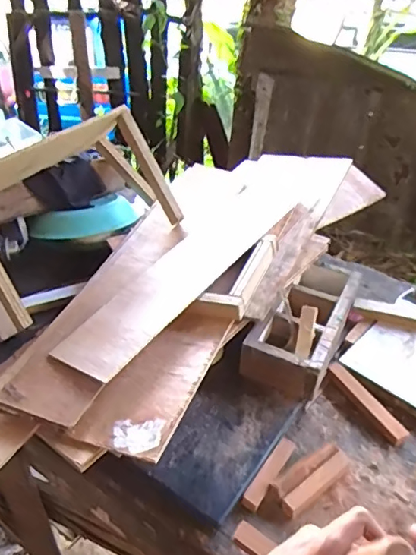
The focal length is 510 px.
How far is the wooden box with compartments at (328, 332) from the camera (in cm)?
76.2
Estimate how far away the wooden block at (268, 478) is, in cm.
61.2
